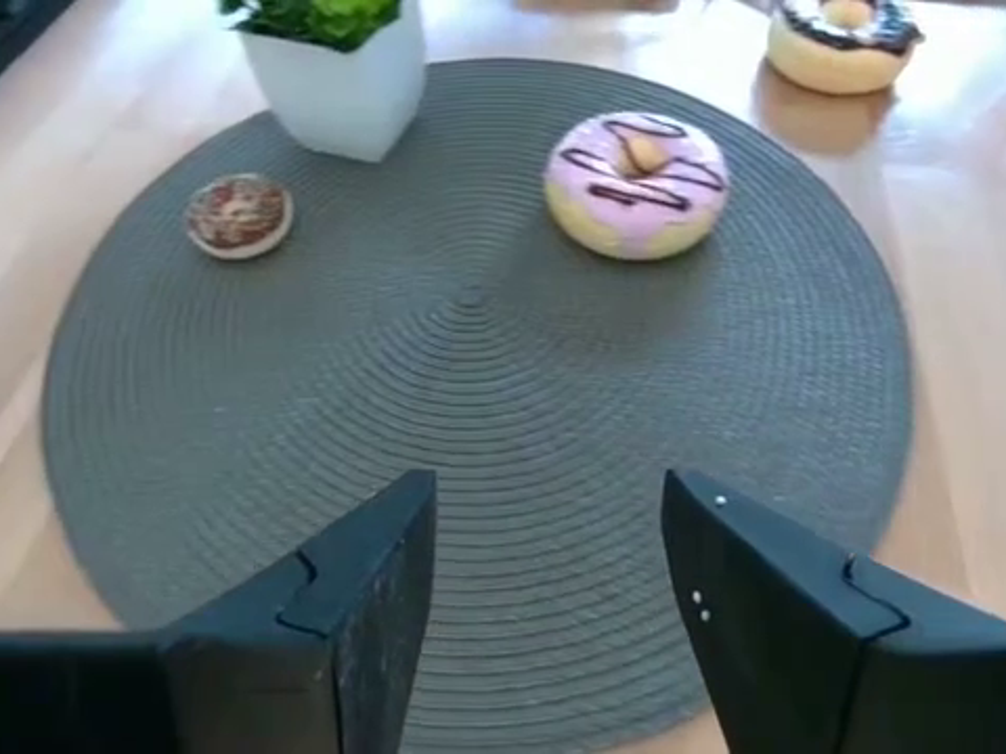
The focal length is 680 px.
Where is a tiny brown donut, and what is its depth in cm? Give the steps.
Pixel: (239, 214)
Edges: (185, 217), (292, 217)
Span in pixels = 292 - 185 = 107 px
Actual span ≈ 5.0 cm
Distance from the camera = focal length × actual span / span in pixels = 680 × 5.0 / 107 = 31.8 cm
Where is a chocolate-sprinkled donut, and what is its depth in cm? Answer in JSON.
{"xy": [841, 42], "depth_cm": 38.0}
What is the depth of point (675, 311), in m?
0.303
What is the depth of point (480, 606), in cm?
23.3
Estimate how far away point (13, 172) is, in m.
0.378
